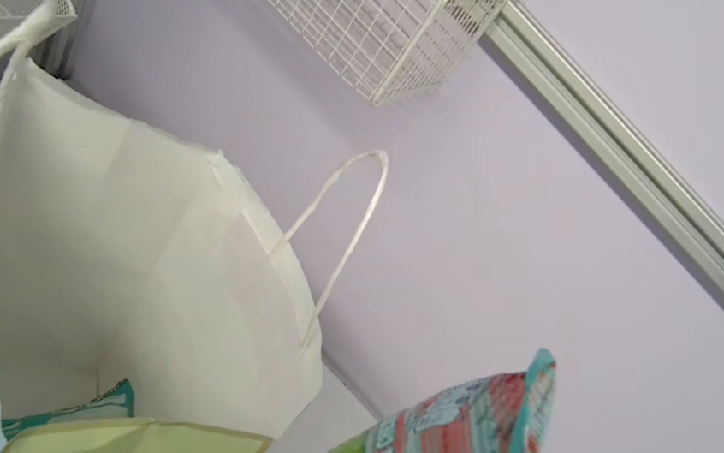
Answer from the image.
what is distance between the spot at pixel (222, 283) and the spot at pixel (285, 327)
Give it in centimetres. Format: JSON -> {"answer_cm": 6.7}
what is distance between the spot at pixel (676, 319) and the spot at pixel (161, 12)
Give it in centimetres. Format: JSON -> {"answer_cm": 62.0}
what is distance between the spot at pixel (235, 241) and the spot at pixel (149, 103)
Give it in centimetres. Format: JSON -> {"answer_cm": 43.1}
Does the spot at pixel (161, 12) appear deeper in the image than the spot at pixel (285, 327)? Format: JSON -> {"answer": true}
If you measured from the camera, would the spot at pixel (676, 319) or the spot at pixel (222, 283) be closer? Format: JSON -> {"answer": "spot at pixel (222, 283)"}
What's the range from the camera to the spot at pixel (235, 241)? Give it in centimetres. Format: JSON -> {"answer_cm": 36.9}
How much distance separates the camera from the spot at pixel (128, 202)? Give it in centimetres. Format: JSON -> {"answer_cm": 37.4}
